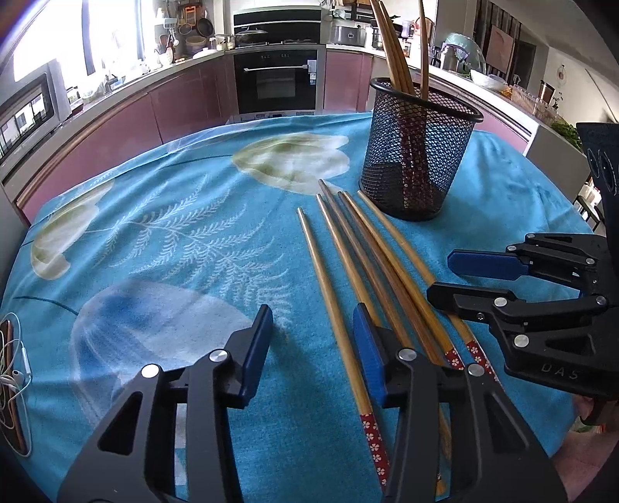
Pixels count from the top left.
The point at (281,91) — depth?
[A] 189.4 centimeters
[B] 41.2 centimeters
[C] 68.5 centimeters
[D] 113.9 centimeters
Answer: A
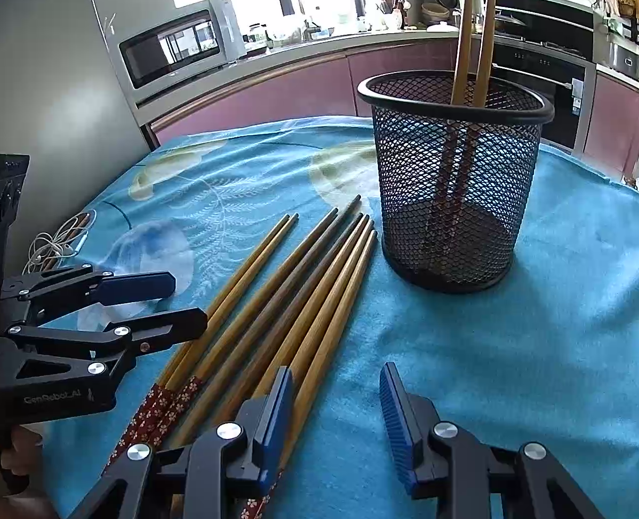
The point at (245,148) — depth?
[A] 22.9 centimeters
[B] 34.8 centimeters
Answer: B
